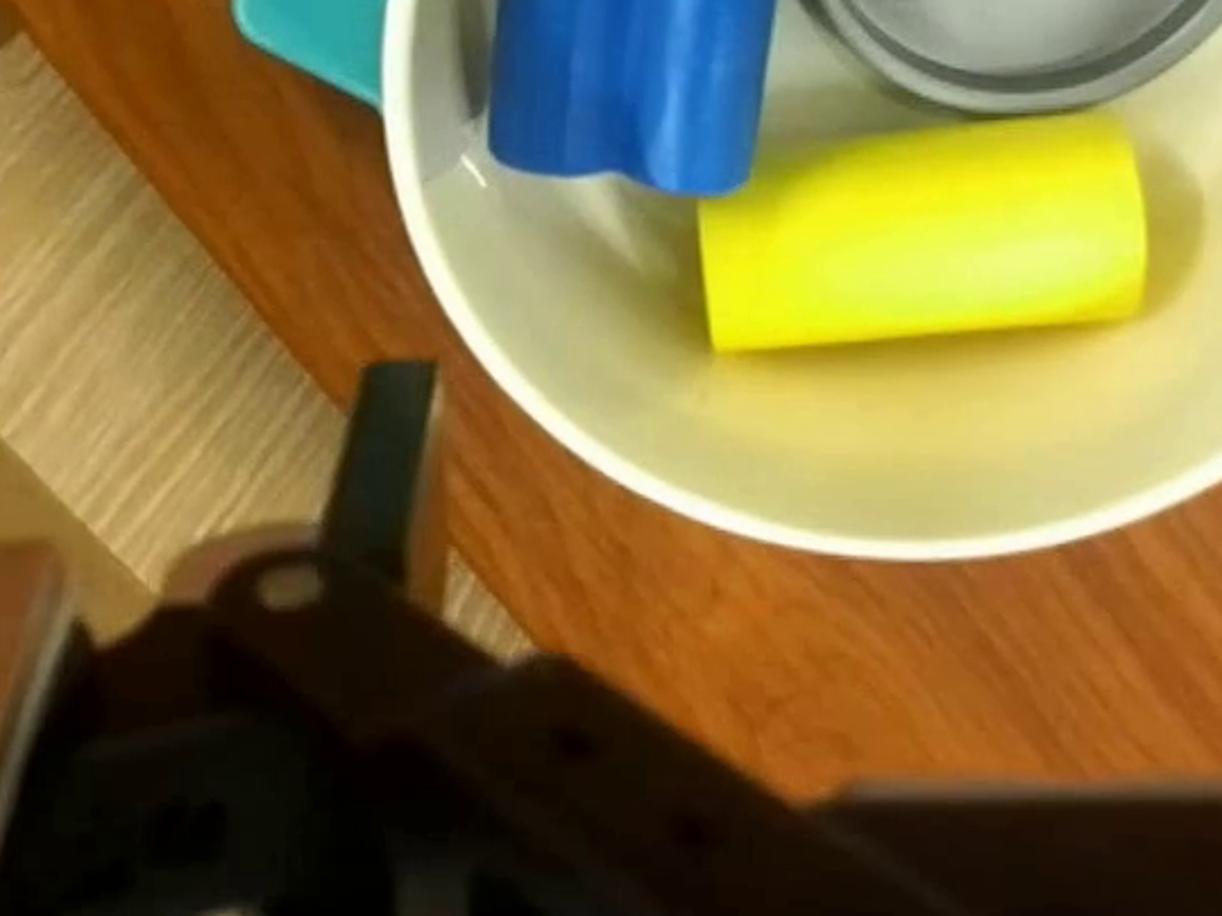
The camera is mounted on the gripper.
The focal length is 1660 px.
<question>Check whether the width of the yellow cylinder-like block is under 6 cm.
A. No B. Yes</question>
<answer>B. Yes</answer>
<question>Longest visible extent of the yellow cylinder-like block?
A. 6.0 cm B. 3.1 cm</question>
<answer>A. 6.0 cm</answer>
